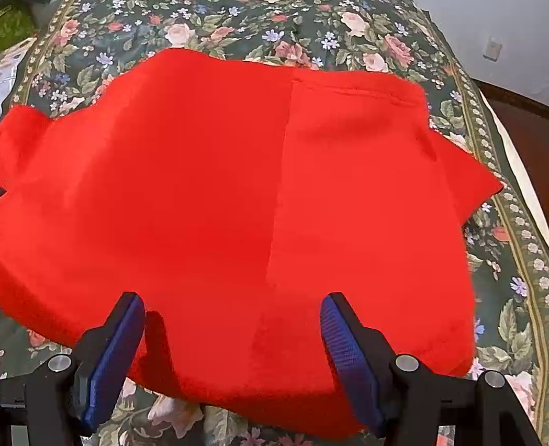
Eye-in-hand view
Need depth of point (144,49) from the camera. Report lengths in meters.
0.393m, roughly.
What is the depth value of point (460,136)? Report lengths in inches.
I'd estimate 13.0in.
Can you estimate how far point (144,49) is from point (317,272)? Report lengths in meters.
Around 0.427m.
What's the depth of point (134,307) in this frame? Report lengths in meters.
The depth is 0.096m.
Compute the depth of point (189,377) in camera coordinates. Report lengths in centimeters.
Point (189,377) sits about 10.6cm away.
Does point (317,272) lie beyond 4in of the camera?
Yes.
